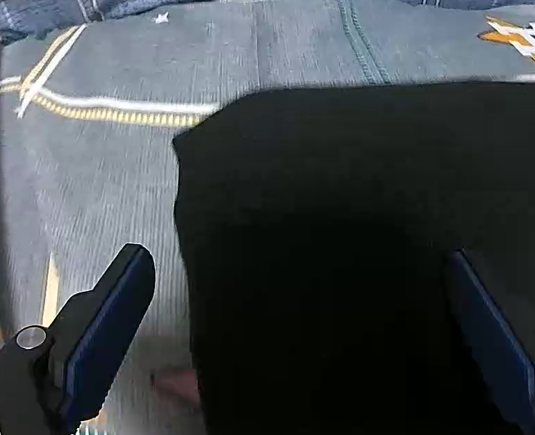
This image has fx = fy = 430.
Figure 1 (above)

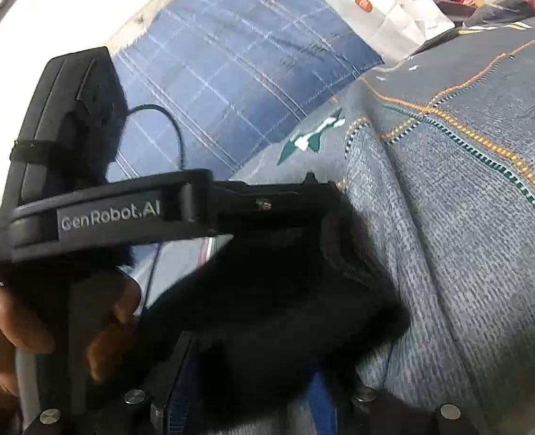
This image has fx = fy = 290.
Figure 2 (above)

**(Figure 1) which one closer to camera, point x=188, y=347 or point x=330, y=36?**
Closer: point x=188, y=347

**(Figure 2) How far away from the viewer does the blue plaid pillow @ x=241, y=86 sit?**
I'd estimate 50.7 centimeters.

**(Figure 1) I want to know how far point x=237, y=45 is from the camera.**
26.3 centimeters from the camera.

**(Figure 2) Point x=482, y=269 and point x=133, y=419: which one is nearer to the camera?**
Point x=133, y=419, it seems.

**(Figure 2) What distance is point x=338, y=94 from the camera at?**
It's about 47.5 centimeters away.

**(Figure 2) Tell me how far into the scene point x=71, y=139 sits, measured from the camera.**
It's roughly 11.7 centimeters from the lens.

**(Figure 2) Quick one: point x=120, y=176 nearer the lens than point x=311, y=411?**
no

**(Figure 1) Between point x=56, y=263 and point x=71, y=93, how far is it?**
approx 12.1 centimeters

